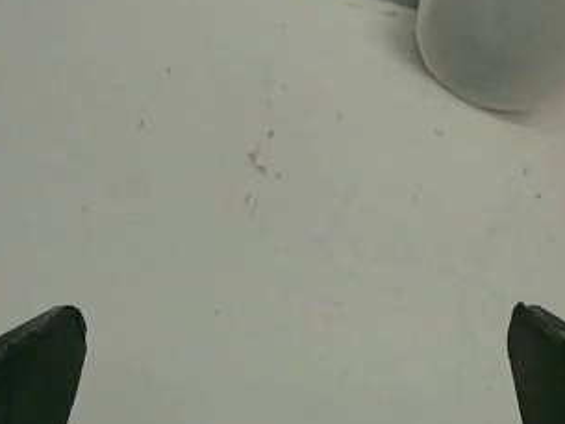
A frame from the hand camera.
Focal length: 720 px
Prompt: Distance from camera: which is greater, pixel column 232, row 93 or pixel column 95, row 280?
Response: pixel column 232, row 93

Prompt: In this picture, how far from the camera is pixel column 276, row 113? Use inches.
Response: 24.9 in

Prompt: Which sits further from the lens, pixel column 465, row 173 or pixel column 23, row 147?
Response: pixel column 465, row 173

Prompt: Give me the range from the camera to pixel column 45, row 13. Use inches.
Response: 24.7 in

